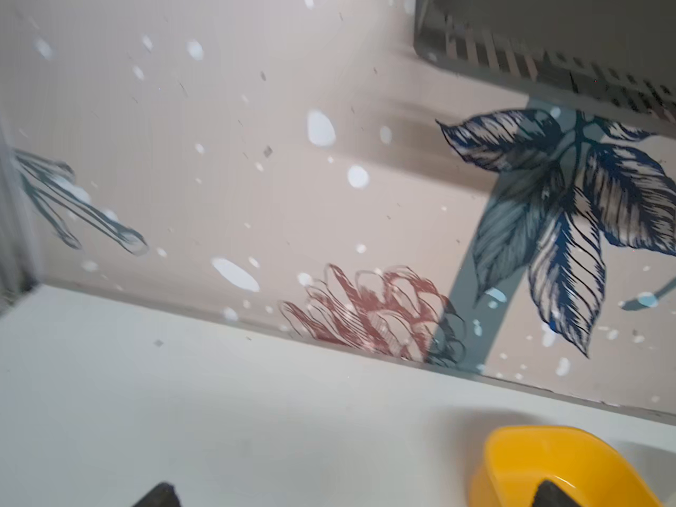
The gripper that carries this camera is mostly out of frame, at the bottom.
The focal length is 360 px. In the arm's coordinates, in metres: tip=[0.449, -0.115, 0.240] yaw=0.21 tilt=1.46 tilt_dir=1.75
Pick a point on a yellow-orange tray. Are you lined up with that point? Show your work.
Yellow-orange tray: at (589, 467)
Going straight down, the gripper lands: below the image
Gap right in the image ~ 0.291 m
Gap up in the image ~ 0.158 m
Image right, in the arm's axes = (cos(yaw), sin(yaw)) = (cos(0.21), sin(0.21)) = (0.978, 0.208)
Image up, in the arm's axes = (-sin(yaw), cos(yaw)) = (-0.208, 0.978)
Move = gap right * image right + gap up * image up = 0.291 * (0.978, 0.208) + 0.158 * (-0.208, 0.978) = (0.252, 0.215) m
New position = tip + move = (0.449, -0.115) + (0.252, 0.215) = (0.701, 0.100) m
Distance to move = sqrt(0.252**2 + 0.215**2) = 0.331 m
Lined up (within 0.02 m)? 0.331 >= 0.02, so no
